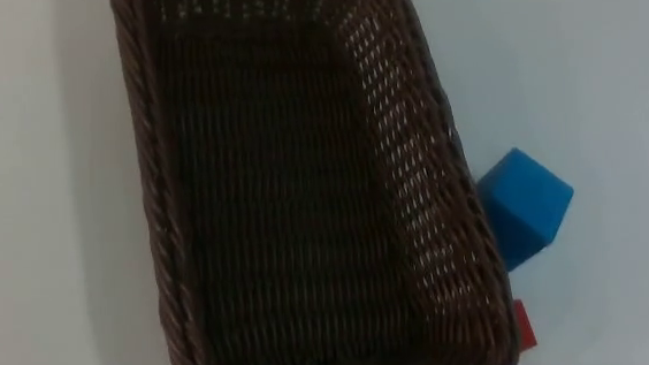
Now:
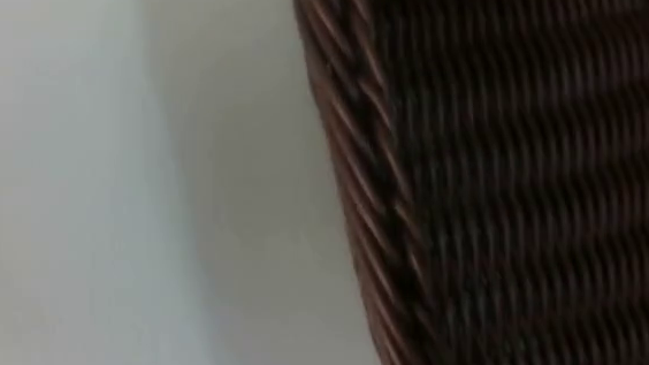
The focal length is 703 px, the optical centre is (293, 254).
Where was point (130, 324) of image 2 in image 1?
[34, 163]
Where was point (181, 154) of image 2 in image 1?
[74, 96]
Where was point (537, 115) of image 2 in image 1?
[270, 104]
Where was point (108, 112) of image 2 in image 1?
[39, 74]
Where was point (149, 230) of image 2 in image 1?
[51, 125]
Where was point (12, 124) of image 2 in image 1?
out of view
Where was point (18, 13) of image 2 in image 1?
[2, 30]
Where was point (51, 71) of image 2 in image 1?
[13, 54]
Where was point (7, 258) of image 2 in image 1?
out of view
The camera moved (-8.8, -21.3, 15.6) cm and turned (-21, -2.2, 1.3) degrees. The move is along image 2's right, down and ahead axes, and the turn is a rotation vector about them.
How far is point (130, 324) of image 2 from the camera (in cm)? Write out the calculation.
Same point in image 1: (34, 163)
Lens distortion: small
With the camera's turn undone = (34, 163) rotated by (21, 2.2, -1.3) degrees = (29, -115)
Parallax in y = -115 - 324 = -439 px
Pixels from centre = -115 - 254 = -369 px
Depth = (focal length * move down - pixels from centre * move ahead) / parallax = (703 * (-21.3) - (-369) * 15.6) / (-439) = (-14973.9 - (-5756.4)) / (-439) = -9217.5 / (-439) = 21.0 cm
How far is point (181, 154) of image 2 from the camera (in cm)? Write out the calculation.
Same point in image 1: (74, 96)
Lens distortion: small
With the camera's turn undone = (74, 96) rotated by (21, 2.2, -1.3) degrees = (62, -204)
Parallax in y = -204 - 154 = -358 px
Pixels from centre = -204 - 254 = -458 px
Depth = (focal length * move down - pixels from centre * move ahead) / parallax = (703 * (-21.3) - (-458) * 15.6) / (-358) = (-14973.9 - (-7144.8)) / (-358) = -7829.1 / (-358) = 21.9 cm
